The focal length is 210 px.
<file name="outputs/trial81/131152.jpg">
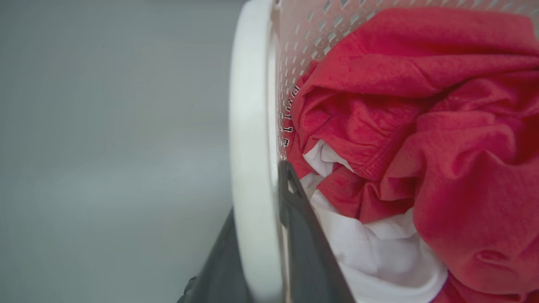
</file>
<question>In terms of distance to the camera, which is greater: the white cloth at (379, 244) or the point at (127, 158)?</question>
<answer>the point at (127, 158)</answer>
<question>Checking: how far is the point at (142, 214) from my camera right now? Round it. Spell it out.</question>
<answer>thirty-four centimetres</answer>
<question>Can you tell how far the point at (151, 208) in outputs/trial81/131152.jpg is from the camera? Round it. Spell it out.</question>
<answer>thirty-four centimetres</answer>
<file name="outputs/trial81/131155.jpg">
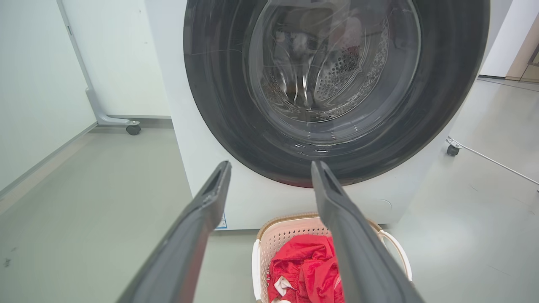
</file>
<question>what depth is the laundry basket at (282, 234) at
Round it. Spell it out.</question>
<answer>fifty-one centimetres</answer>
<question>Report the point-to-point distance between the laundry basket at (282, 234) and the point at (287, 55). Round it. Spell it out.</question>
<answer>thirty-nine centimetres</answer>
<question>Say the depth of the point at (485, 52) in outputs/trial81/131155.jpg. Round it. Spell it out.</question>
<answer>thirty-four centimetres</answer>
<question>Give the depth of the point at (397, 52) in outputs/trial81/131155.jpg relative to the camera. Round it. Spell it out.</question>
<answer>thirty-five centimetres</answer>
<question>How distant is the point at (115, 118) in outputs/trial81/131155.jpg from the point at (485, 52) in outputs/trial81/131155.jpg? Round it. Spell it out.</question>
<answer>one hundred forty-one centimetres</answer>
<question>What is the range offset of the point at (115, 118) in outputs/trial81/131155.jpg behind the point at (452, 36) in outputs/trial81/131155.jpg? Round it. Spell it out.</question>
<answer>seventy-seven centimetres</answer>
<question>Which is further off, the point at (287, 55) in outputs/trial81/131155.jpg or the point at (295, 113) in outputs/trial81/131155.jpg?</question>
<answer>the point at (295, 113) in outputs/trial81/131155.jpg</answer>
